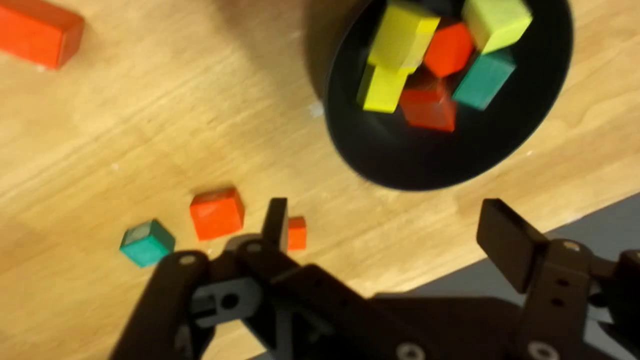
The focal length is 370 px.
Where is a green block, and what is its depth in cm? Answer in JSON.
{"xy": [484, 80], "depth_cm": 26.9}
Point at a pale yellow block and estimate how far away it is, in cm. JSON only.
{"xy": [494, 24], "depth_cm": 23.2}
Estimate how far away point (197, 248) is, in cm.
37.8
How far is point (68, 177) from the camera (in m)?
0.304
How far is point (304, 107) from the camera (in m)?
0.304
